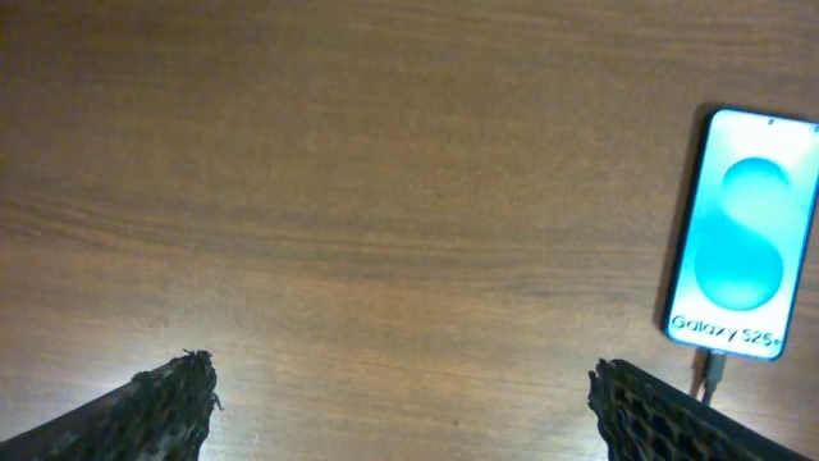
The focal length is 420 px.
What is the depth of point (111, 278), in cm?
30.5
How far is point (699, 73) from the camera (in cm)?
28.3
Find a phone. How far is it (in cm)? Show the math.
Location: (751, 196)
Endpoints: (719, 349), (770, 114)
Size in pixels = sqrt((770 - 719)**2 + (349 - 114)**2) = 240 px
Physical size ~ 15.9 cm
Depth = focal length * physical size / size in pixels = 420 * 15.9 / 240 = 27.8 cm
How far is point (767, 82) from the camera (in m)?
0.280
